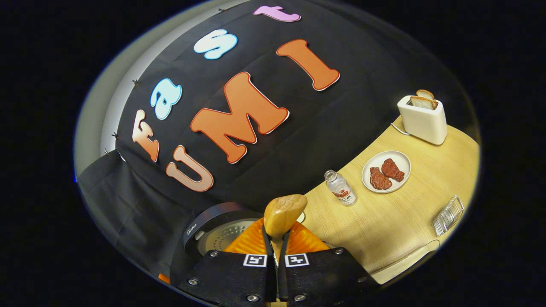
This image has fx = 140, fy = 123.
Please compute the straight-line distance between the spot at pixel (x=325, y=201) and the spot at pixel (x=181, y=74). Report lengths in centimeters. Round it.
99 centimeters
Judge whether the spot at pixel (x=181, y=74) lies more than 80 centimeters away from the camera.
no
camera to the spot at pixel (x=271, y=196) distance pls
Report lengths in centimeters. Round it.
75 centimeters
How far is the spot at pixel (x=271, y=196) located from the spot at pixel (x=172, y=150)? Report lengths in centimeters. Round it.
64 centimeters
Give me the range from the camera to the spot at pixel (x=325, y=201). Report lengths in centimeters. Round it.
56 centimeters
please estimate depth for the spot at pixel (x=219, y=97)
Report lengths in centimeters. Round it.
50 centimeters
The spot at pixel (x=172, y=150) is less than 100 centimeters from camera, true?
yes
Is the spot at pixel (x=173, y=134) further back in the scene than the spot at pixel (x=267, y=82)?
yes
